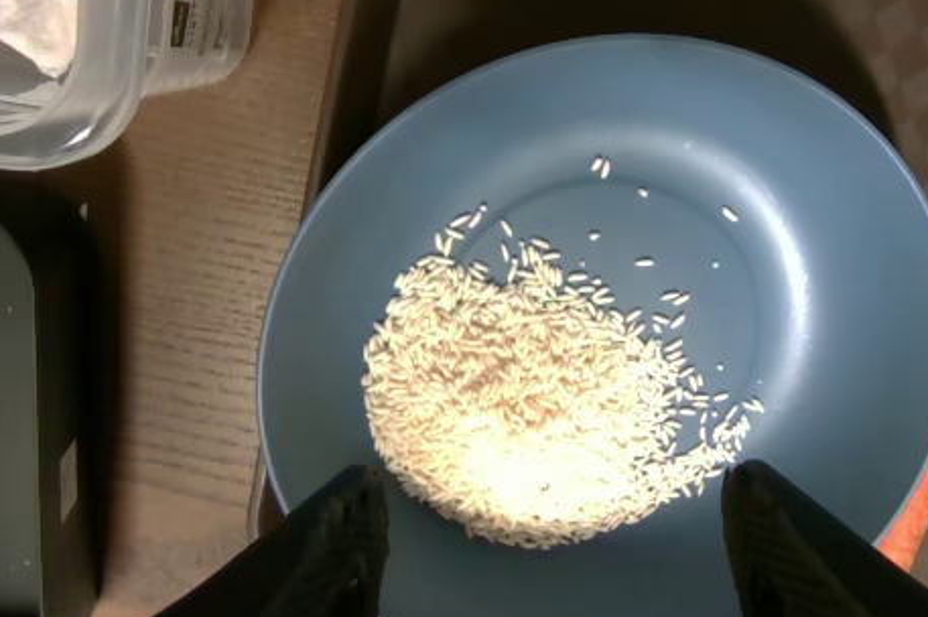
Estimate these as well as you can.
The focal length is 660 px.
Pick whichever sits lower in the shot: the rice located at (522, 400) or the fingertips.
the fingertips
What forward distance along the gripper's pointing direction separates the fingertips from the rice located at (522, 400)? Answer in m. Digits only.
0.109
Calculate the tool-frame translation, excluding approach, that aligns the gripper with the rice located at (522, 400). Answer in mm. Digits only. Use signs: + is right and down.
-11, 68
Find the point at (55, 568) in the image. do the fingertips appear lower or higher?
higher
